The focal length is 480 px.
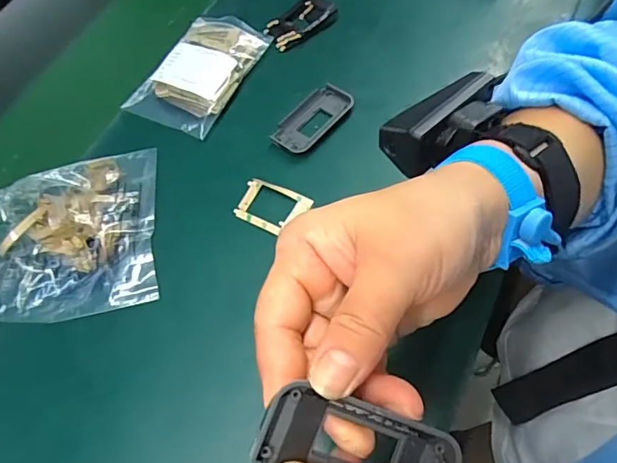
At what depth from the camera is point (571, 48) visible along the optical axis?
0.871 feet

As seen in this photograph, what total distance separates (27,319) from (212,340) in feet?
0.448

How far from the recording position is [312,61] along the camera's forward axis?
454 millimetres

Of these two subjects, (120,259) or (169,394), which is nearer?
(169,394)

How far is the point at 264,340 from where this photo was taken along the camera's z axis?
0.611 feet

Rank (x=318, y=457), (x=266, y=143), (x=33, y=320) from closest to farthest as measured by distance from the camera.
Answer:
1. (x=318, y=457)
2. (x=33, y=320)
3. (x=266, y=143)

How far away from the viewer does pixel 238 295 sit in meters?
0.345

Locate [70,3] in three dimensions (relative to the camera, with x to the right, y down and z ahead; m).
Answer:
(-0.322, -0.308, 0.640)

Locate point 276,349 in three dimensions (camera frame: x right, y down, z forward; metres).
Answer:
(-0.013, 0.046, 0.185)

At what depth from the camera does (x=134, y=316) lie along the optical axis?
1.088 feet

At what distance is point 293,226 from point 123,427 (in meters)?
0.191

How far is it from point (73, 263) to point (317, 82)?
257mm

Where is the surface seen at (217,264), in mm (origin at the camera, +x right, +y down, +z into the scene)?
(-69, 25, 358)

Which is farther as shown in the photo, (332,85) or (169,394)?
(332,85)

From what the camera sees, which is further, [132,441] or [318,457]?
[132,441]

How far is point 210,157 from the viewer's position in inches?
15.83

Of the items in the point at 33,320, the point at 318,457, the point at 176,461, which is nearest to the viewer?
the point at 318,457

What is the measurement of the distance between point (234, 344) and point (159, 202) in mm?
137

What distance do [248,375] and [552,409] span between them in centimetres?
22.6

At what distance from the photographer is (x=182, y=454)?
291 millimetres

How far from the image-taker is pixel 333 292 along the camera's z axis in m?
0.201

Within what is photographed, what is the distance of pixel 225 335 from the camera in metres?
0.330

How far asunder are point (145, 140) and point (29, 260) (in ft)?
0.455
